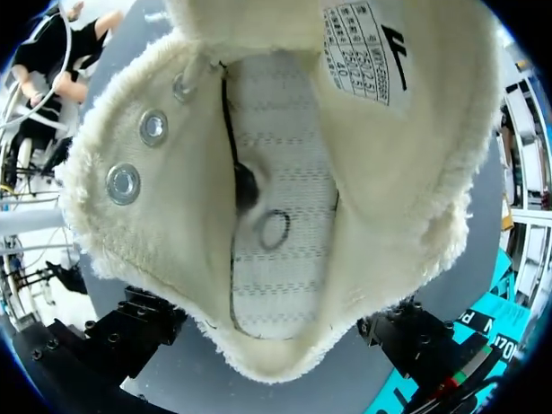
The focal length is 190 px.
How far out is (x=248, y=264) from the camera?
4.69 inches

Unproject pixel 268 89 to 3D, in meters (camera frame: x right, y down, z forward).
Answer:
(-0.005, -0.086, 0.120)

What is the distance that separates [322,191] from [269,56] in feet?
0.385

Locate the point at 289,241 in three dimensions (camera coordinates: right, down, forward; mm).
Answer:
(9, 22, 121)

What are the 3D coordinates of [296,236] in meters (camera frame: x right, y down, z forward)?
(0.013, 0.019, 0.121)

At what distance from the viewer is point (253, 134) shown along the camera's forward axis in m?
0.120

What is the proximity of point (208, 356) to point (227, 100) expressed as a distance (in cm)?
21.8

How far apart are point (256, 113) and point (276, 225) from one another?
3.06 inches

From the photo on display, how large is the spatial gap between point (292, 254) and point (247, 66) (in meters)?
0.144

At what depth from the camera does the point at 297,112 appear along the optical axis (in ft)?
0.397

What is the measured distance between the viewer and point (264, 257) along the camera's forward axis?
12.0cm

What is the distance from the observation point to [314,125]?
121 mm

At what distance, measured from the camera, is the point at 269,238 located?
121mm

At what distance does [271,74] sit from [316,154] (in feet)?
0.234

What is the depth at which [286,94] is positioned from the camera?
12.0 centimetres

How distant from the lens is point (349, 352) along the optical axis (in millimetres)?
135

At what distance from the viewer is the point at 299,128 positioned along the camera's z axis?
12.1cm

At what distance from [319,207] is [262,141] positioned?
0.057 meters
